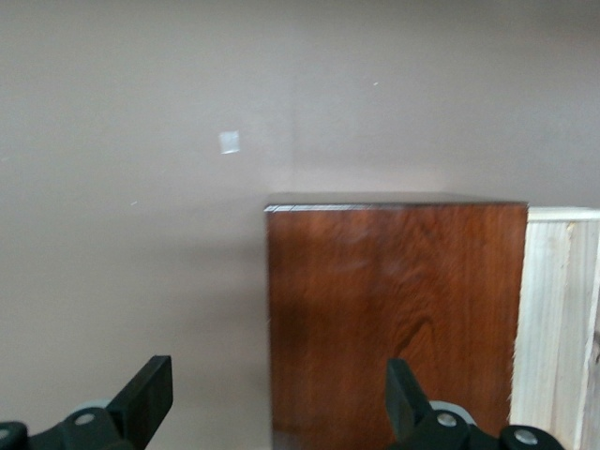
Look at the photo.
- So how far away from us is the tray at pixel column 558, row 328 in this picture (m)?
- approximately 0.477 m
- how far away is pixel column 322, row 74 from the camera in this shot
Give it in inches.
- approximately 20.4 in
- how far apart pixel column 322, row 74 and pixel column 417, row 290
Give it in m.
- approximately 0.335 m
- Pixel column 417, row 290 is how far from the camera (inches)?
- approximately 14.0 in
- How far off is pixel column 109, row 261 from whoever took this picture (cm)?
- approximately 53.7 cm
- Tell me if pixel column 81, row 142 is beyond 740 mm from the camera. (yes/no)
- no
